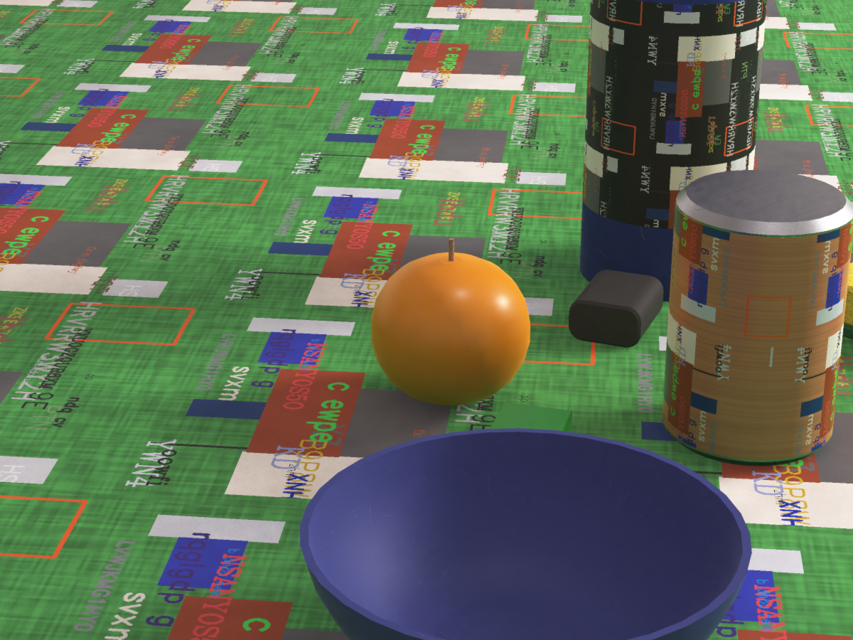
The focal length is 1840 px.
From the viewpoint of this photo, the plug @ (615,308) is 34.8 in away.
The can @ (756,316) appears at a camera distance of 29.4 in.
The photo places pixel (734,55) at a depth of 35.5 in.
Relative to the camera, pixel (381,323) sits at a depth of 31.9 in.
